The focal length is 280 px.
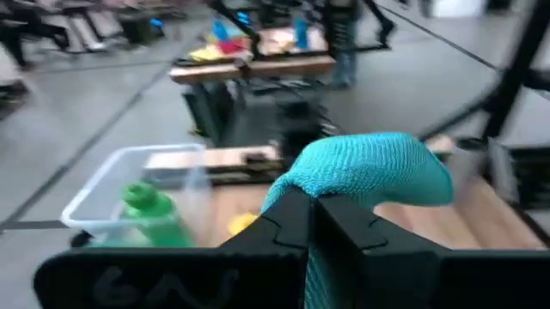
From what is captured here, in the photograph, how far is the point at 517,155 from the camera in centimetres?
73.8

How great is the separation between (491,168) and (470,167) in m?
0.136

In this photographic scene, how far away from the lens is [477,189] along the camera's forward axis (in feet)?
2.297

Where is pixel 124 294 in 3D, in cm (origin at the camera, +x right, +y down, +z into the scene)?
(-2.3, 2.0, 4.1)

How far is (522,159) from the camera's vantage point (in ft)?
2.407

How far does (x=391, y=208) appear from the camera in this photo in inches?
27.05

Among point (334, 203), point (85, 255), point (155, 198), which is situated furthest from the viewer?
point (155, 198)

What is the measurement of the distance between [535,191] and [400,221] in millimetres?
347

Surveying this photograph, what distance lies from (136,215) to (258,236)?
533mm

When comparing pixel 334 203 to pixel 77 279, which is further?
pixel 334 203

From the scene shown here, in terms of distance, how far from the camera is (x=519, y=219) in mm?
614

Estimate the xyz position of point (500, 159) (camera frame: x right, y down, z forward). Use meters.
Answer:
(0.558, 0.004, 0.688)

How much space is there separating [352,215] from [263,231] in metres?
0.025

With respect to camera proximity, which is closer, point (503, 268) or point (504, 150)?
point (503, 268)

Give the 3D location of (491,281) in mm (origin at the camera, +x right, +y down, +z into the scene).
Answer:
(32, 19, 41)

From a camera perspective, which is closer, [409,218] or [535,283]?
[535,283]

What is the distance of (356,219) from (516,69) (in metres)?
0.741

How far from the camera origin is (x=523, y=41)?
559 mm

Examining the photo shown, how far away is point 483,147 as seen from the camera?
0.616 metres

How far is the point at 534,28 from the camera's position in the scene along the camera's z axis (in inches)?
21.17

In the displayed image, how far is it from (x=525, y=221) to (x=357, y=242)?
770 millimetres

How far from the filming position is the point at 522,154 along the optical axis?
0.738 metres

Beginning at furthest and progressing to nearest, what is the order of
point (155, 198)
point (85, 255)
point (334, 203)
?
point (155, 198) → point (334, 203) → point (85, 255)
